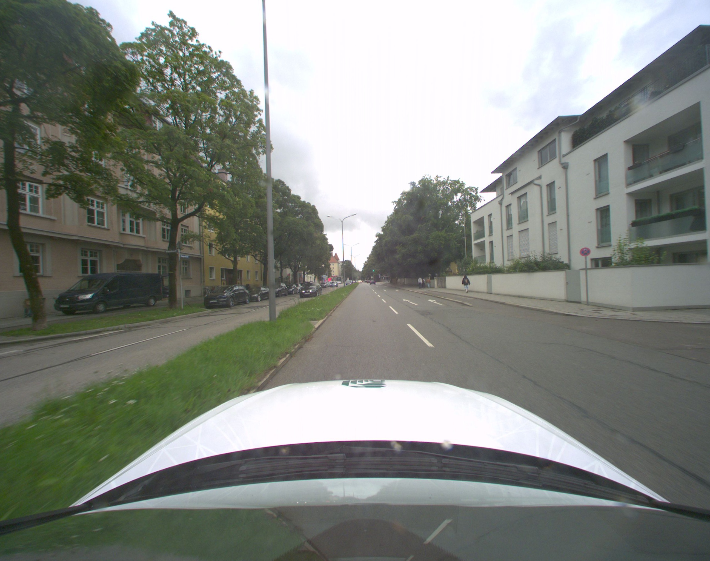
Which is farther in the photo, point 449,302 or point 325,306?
point 449,302

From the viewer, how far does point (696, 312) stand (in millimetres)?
9490

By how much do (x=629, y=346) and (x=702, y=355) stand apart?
960mm

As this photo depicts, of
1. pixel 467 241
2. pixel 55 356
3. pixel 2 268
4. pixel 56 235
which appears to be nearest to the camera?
pixel 55 356

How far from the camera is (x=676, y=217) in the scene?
38.1 ft

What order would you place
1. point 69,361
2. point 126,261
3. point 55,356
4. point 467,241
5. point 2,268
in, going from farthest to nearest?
point 467,241 → point 126,261 → point 2,268 → point 55,356 → point 69,361

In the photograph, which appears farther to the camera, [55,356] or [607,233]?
[607,233]

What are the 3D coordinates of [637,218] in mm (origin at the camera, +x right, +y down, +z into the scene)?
(14824, -3200, 14207)

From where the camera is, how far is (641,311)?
10.3 meters

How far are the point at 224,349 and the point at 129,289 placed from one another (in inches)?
724

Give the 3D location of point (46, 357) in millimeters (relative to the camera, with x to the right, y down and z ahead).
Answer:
(-7487, 1855, 6348)

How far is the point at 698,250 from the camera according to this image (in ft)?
40.3

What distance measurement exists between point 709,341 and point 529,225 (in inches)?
683

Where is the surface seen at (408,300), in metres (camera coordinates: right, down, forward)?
(3.55, 1.55, 19.58)

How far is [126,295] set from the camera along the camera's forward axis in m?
17.5

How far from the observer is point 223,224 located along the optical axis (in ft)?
64.0

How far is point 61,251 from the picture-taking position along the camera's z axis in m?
17.3

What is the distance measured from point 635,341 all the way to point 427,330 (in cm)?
468

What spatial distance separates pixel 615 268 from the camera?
11.1m

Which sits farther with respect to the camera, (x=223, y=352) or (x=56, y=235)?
(x=56, y=235)

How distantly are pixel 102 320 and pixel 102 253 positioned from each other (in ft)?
32.2

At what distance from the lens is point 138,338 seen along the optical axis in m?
8.26

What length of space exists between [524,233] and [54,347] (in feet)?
89.5
